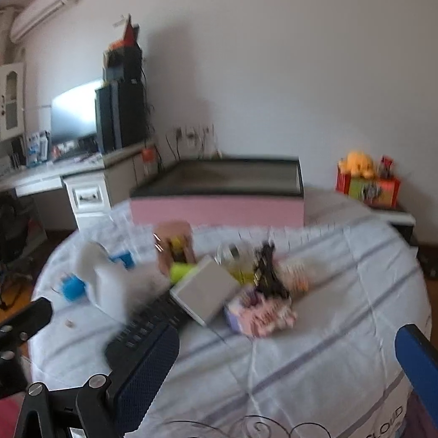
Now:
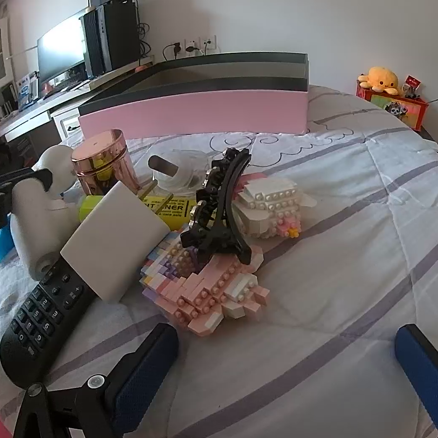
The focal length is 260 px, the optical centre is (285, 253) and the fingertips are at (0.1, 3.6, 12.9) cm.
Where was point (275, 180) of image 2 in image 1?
[291, 260]
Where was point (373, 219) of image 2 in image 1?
[349, 279]
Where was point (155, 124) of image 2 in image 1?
[193, 216]
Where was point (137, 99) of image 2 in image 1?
[179, 196]
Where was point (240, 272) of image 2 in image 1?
[283, 304]
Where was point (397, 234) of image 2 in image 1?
[362, 286]
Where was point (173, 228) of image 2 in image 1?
[241, 284]
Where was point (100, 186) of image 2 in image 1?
[173, 255]
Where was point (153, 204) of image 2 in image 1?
[228, 271]
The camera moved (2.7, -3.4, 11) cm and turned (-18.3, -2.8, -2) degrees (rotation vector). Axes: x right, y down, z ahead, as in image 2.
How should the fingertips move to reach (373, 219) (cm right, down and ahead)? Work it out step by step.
In image 1: (349, 279)
Lens distortion: too large to triangulate
Depth ≈ 15.7 cm
Right of the camera ≈ 5.6 cm
Down from the camera ≈ -2.1 cm
From the fingertips = (right, down, depth) - fingertips = (5.6, -2.1, 15.7) - (0.1, 3.6, 12.9) = (5.5, -5.7, 2.8) cm
Is that point where the fingertips would close? no
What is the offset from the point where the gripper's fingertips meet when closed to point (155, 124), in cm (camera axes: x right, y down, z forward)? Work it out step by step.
In image 1: (193, 216)
Lens distortion: too large to triangulate
Depth ≈ 23.0 cm
Right of the camera ≈ -14.0 cm
Down from the camera ≈ -13.9 cm
From the fingertips = (right, down, depth) - fingertips = (-14.0, -13.9, 23.0) - (0.1, 3.6, 12.9) = (-14.1, -17.5, 10.1) cm
Is that point where the fingertips would close? no
